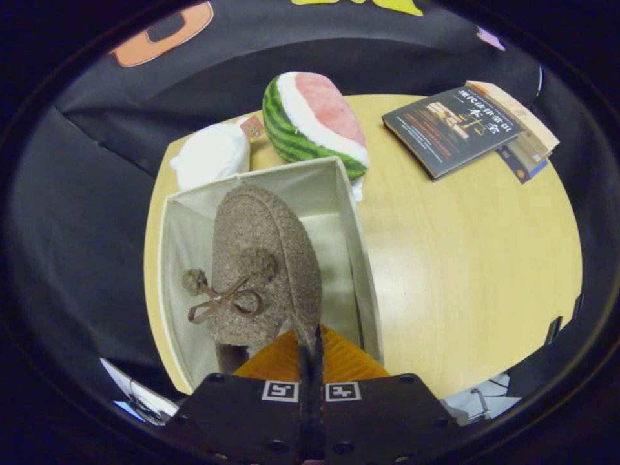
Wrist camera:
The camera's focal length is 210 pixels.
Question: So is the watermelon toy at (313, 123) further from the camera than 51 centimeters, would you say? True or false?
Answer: False

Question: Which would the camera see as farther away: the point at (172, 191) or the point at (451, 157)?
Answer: The point at (172, 191) is farther.

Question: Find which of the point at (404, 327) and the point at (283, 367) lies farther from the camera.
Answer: The point at (404, 327) sits farther back.

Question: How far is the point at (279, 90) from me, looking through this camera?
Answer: Maybe 25.4 centimeters.

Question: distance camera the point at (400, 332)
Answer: Roughly 25.8 centimeters from the viewpoint.

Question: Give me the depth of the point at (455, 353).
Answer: Somewhere near 22.2 centimeters.

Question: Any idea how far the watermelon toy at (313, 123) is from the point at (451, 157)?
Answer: About 23.7 centimeters apart.

